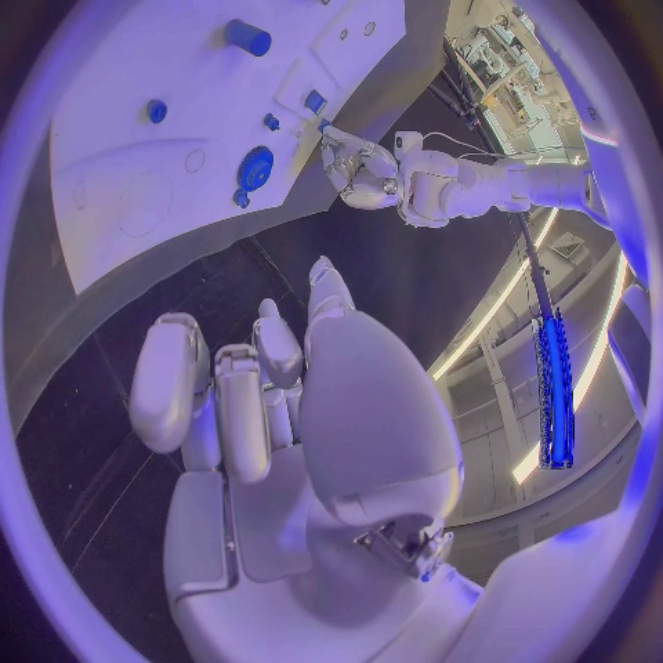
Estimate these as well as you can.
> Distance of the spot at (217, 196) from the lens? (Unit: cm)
Somewhere near 20.3 centimeters.
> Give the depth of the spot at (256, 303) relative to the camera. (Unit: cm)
Roughly 86.0 centimeters from the viewpoint.
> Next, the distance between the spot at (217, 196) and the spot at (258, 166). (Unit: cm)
Around 6.6 centimeters.
